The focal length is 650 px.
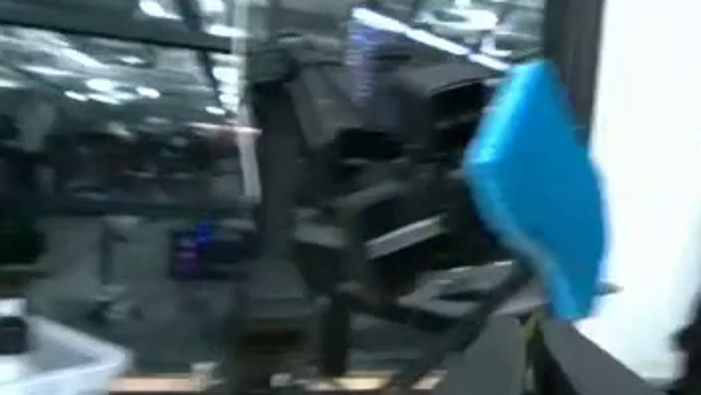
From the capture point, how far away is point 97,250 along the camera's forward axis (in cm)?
281.7

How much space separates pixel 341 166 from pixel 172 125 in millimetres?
2433

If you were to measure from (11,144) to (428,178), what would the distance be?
2873 millimetres

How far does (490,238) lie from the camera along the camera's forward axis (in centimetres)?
37.1

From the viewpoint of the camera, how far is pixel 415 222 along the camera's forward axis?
1.224ft

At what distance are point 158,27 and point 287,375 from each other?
223.1cm

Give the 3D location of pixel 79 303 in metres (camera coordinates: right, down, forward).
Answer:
(-1.078, 0.433, 2.812)

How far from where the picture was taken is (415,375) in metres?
0.81

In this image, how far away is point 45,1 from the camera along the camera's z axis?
2.72m

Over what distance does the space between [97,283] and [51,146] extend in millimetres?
590

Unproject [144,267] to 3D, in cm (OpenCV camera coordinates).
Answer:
(-81.7, 28.5, 277.9)

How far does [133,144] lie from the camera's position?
283.0 centimetres

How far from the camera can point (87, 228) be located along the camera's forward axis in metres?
2.83

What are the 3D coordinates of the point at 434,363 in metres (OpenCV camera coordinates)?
(0.106, 0.210, 0.810)

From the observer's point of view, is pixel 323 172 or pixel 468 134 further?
pixel 323 172

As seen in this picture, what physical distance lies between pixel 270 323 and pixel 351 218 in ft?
1.31

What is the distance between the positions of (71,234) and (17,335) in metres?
2.50

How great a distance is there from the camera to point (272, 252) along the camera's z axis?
730 millimetres

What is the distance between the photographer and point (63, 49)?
2.87 m
